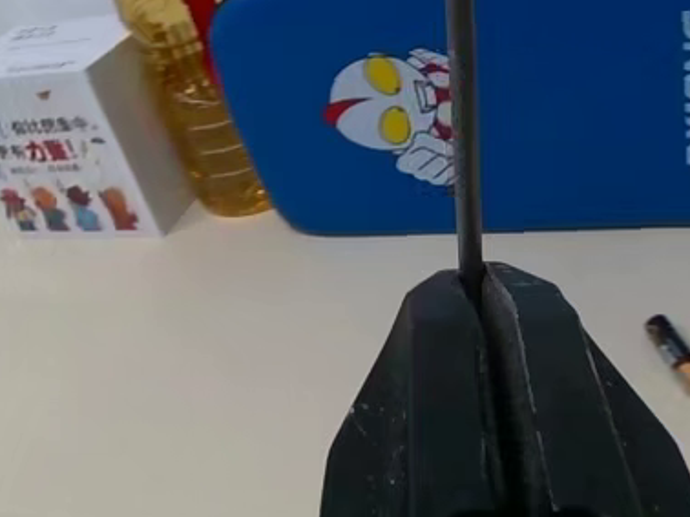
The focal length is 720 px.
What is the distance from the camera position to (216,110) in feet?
1.830

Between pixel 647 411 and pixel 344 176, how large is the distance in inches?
17.42

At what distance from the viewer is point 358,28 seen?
43.9 cm

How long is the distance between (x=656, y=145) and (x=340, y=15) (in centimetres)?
20.9

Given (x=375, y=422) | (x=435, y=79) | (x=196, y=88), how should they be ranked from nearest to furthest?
(x=375, y=422) < (x=435, y=79) < (x=196, y=88)

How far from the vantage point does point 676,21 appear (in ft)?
1.214

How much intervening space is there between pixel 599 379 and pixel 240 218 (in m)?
0.551

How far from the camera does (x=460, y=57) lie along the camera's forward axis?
89 mm

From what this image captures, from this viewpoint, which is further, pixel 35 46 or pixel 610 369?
pixel 35 46

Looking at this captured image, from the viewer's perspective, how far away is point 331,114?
1.571 feet

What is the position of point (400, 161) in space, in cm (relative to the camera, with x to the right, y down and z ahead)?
(3.9, -6.6, 48.4)

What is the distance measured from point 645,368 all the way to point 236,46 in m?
0.321

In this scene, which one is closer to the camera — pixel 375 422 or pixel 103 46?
pixel 375 422

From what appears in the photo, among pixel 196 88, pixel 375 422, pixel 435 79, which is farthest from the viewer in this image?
pixel 196 88

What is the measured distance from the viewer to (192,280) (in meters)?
0.556

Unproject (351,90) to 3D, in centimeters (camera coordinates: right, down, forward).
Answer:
(0.5, -11.0, 46.4)

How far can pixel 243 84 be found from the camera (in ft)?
1.601

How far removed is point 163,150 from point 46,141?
91mm

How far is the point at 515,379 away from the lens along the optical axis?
0.071 m

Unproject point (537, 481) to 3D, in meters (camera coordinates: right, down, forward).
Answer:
(0.017, 0.019, 0.061)

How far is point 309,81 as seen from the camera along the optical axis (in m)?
0.471

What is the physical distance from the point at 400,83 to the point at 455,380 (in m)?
0.402

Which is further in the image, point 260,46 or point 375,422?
point 260,46
